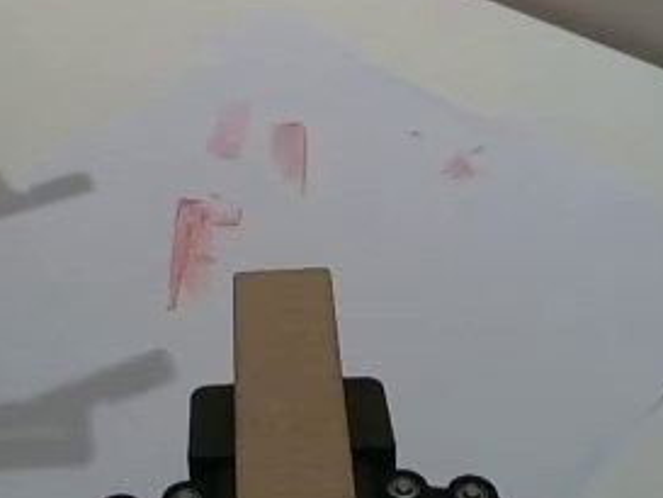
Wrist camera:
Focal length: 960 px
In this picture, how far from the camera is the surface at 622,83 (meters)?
0.368
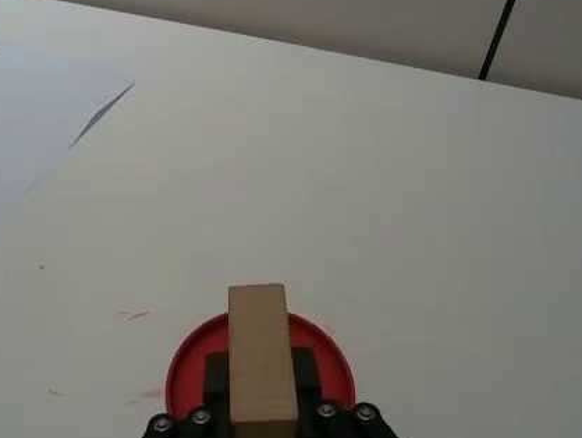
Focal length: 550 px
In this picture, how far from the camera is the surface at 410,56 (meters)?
0.361
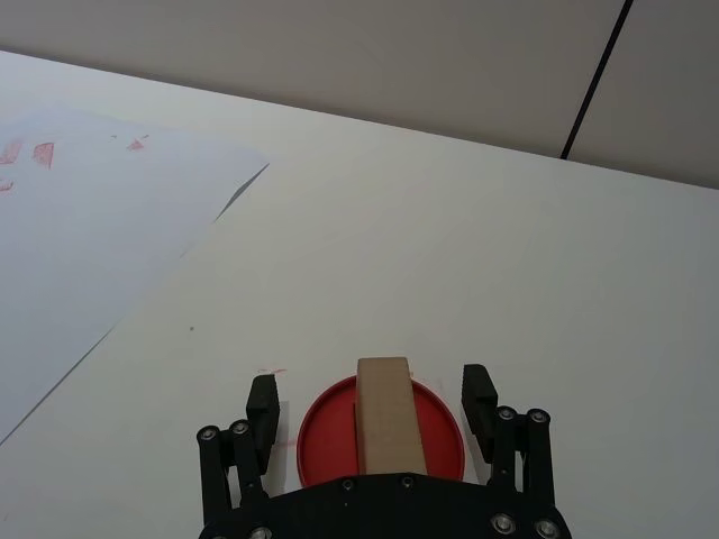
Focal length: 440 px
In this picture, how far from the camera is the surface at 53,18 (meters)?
0.388
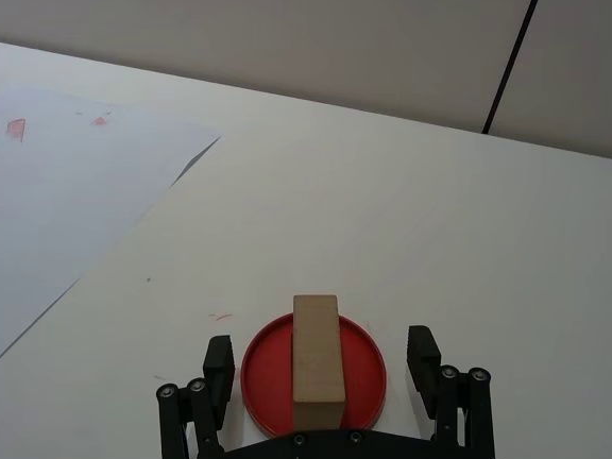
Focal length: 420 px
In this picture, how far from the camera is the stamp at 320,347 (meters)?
0.158
